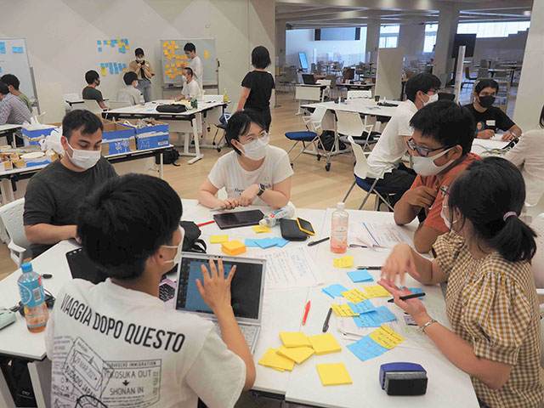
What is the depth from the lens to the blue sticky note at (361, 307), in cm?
152.7
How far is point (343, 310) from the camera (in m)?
1.508
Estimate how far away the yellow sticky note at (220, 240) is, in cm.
207.3
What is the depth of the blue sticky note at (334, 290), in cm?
163.5
